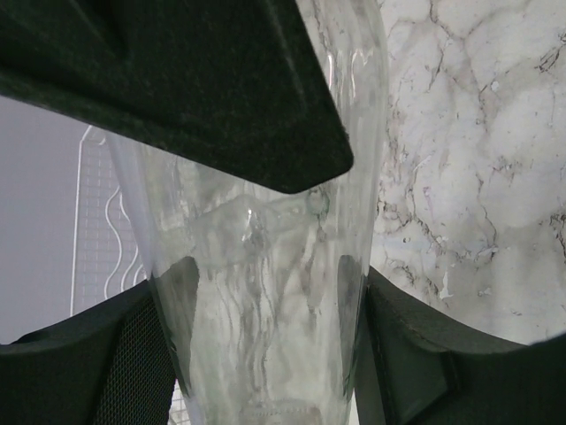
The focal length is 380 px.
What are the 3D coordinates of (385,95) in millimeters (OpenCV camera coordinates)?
(77, -89, 290)

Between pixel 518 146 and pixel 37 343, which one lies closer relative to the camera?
pixel 37 343

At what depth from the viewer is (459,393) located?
52mm

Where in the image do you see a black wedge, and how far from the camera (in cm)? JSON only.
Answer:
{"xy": [172, 81], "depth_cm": 5.3}

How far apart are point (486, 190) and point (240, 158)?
0.217m

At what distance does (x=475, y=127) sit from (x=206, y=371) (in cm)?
22.1

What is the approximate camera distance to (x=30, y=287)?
0.581 metres

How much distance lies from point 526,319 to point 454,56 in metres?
0.173

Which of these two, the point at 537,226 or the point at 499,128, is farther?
the point at 499,128

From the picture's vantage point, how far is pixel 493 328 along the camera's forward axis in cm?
22.0

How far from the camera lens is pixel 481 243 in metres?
0.231

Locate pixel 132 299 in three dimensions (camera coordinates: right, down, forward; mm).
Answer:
(-39, 22, 98)

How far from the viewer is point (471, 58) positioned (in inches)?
9.76

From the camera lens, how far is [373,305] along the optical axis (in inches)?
3.83

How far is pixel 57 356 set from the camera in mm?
57

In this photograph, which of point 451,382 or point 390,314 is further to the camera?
point 390,314

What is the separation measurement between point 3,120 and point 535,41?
2.135 ft

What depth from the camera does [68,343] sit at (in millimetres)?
68
